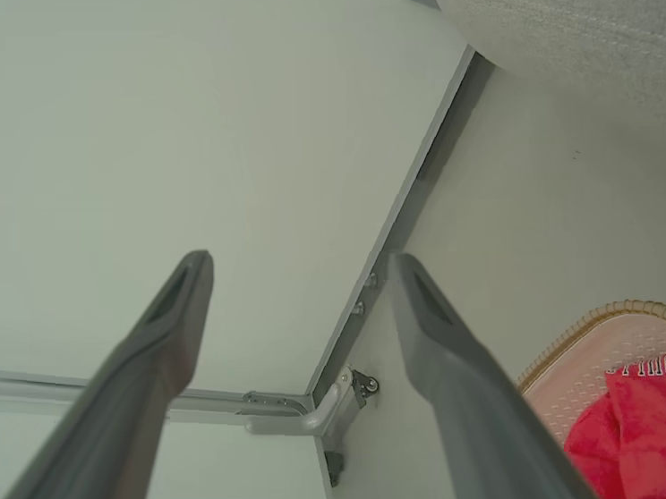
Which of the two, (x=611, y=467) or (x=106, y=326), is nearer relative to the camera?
(x=611, y=467)

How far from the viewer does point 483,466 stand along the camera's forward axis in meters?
0.068

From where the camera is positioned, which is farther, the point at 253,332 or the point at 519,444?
the point at 253,332

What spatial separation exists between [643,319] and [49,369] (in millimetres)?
1062

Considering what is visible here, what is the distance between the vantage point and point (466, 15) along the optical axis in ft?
1.173

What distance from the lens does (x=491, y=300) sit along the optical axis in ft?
2.384

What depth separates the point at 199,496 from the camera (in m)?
0.828

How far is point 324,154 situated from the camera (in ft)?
2.627

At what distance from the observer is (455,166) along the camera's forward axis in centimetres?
85.9

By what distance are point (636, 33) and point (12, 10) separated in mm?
738

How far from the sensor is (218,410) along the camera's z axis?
1034 millimetres

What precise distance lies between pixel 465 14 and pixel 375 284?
0.750 metres

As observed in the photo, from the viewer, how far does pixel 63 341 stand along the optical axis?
2.928 ft

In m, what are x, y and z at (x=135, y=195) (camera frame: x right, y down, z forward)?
(-0.357, -0.098, 0.757)

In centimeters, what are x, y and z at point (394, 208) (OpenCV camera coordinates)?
(12.2, -8.3, 90.3)

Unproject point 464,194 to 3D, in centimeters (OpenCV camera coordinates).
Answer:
(23.5, -10.1, 82.2)

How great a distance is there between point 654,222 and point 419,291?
0.538 metres

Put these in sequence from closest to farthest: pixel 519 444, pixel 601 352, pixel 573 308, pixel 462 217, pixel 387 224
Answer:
1. pixel 519 444
2. pixel 601 352
3. pixel 573 308
4. pixel 462 217
5. pixel 387 224

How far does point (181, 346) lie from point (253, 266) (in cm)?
82.9

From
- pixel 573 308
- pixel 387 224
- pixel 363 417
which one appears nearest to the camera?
pixel 573 308

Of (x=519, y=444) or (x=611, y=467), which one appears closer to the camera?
(x=519, y=444)

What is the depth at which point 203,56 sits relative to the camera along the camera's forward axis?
26.03 inches

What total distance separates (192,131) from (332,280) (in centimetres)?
43.9
